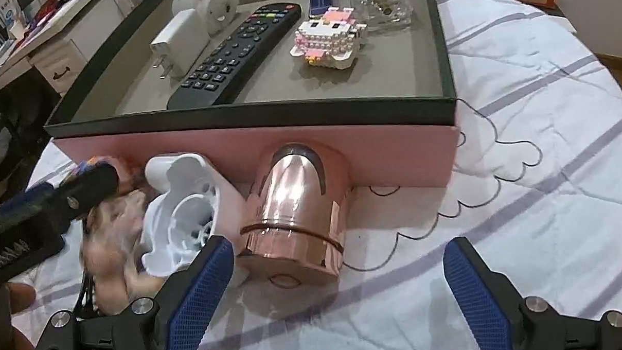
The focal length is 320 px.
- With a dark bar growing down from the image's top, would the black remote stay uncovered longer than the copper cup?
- no
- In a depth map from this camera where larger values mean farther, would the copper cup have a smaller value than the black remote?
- yes
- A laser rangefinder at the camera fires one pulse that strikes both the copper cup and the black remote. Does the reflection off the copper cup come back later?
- no
